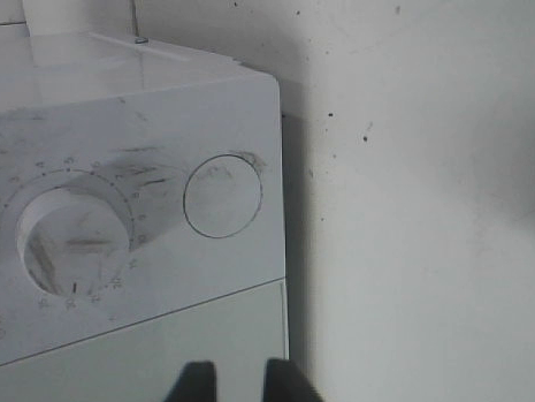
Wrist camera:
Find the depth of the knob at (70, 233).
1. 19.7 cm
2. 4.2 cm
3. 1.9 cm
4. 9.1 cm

1.

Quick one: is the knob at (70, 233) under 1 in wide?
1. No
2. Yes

1.

